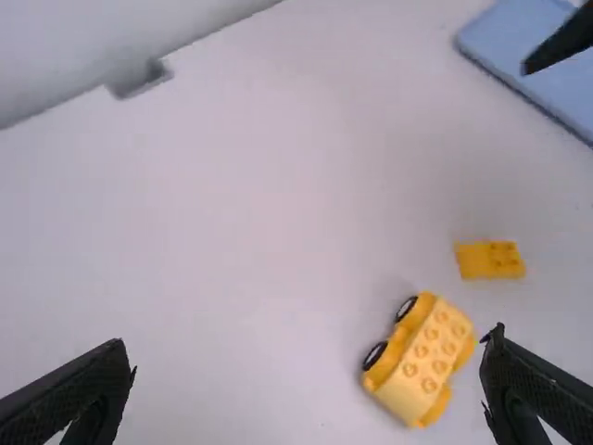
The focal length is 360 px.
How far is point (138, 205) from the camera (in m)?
0.311
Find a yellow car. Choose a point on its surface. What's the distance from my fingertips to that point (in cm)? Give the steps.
Where the fingertips would meet: at (306, 357), depth: about 9.5 cm
Yellow car: at (409, 368), depth: about 24.8 cm
Ahead = object depth - fingertip depth = 24.8 - 9.5 = 15.3 cm
Right of the fingertips: about 7.2 cm
Down from the fingertips: about 6.4 cm
Total distance = sqrt(ahead^2 + right^2 + down^2) = sqrt(15.3^2 + 7.2^2 + 6.4^2) = 18.1 cm
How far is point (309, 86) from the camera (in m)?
0.414
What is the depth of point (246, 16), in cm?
47.5
